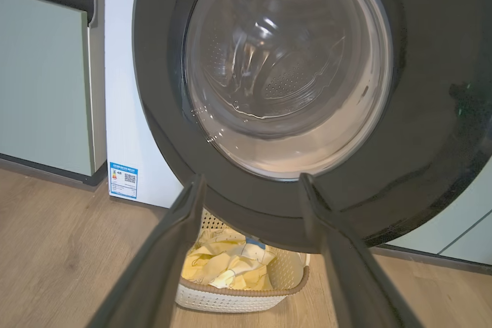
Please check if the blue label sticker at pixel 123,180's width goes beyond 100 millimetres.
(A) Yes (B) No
B
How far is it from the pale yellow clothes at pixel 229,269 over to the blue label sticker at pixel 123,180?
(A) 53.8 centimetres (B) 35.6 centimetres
B
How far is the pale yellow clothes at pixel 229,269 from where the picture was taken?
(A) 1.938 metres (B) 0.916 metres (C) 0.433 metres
C
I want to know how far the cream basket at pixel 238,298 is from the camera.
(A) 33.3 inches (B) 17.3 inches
B
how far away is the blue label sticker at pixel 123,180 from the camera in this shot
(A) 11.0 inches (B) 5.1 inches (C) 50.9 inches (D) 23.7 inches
D
